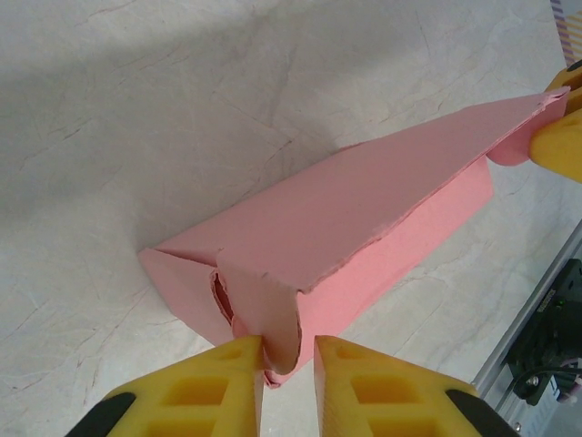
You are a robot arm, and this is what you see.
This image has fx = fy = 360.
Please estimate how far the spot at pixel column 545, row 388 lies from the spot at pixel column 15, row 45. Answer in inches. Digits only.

21.6

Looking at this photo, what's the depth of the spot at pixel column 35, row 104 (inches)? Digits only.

6.5

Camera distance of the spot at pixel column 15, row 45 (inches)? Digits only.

6.3

